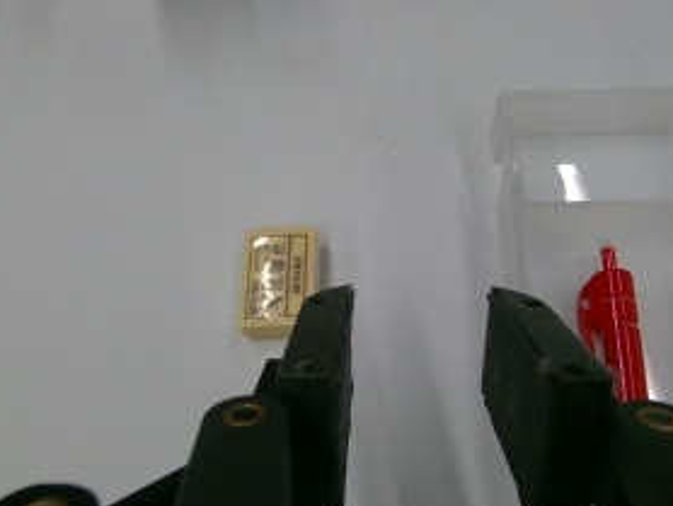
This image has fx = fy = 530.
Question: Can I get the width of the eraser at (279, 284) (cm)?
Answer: Approx. 2.3 cm.

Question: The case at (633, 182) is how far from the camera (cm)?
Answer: Approx. 17.7 cm.

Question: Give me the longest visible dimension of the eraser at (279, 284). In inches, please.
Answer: Approx. 1.3 in.

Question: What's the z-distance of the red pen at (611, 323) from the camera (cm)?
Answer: Approx. 14.7 cm.

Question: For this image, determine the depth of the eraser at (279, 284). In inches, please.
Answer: Approx. 6.2 in.

